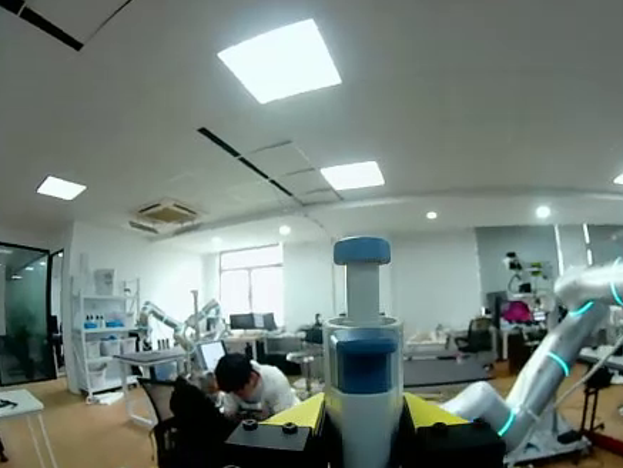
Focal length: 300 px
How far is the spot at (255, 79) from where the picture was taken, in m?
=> The spot at (255, 79) sits about 1.710 meters away.
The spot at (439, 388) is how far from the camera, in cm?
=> It's 146.4 centimeters away.
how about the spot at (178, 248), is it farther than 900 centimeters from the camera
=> No
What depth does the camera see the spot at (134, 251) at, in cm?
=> 469.6 centimeters.
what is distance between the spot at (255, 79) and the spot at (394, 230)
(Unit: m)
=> I get 4.077 meters.
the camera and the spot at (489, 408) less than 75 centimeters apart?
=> Yes
